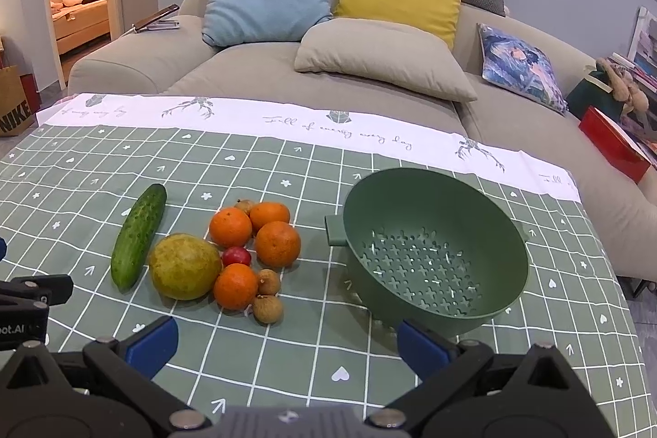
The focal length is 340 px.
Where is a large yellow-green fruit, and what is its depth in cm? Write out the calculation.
Pixel: (185, 266)
Edges: (167, 297), (197, 237)
Span in the image = sqrt((197 - 167)^2 + (297 - 237)^2) = 67 px
Physical span ≈ 6.2 cm
Distance from the camera = focal length * physical span / span in the image = 340 * 6.2 / 67 = 31.5 cm
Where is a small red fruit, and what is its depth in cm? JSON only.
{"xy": [236, 256], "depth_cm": 33.9}
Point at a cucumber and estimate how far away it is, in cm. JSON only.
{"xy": [138, 237], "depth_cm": 33.7}
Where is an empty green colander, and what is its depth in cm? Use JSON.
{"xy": [490, 224], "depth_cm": 33.3}
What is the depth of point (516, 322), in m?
0.314
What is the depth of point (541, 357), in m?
0.067
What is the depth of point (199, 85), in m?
0.729
